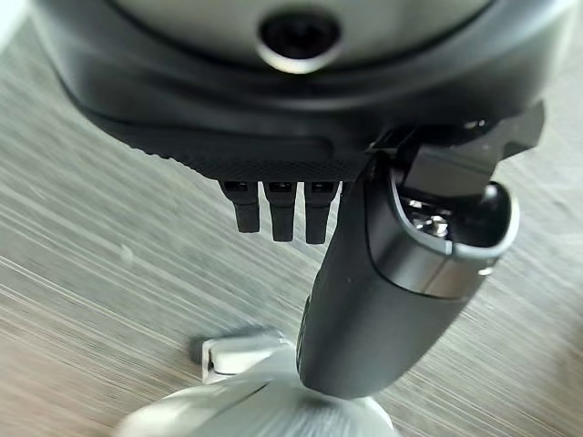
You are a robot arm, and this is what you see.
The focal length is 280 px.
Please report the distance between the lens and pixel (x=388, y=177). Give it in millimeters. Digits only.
64
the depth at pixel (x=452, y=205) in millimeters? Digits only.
66
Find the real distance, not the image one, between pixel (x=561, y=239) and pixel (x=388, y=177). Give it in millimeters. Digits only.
1065
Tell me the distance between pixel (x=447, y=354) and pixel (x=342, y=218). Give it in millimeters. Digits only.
790
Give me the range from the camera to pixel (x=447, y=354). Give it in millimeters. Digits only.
704
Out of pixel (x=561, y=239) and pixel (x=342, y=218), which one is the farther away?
pixel (x=561, y=239)
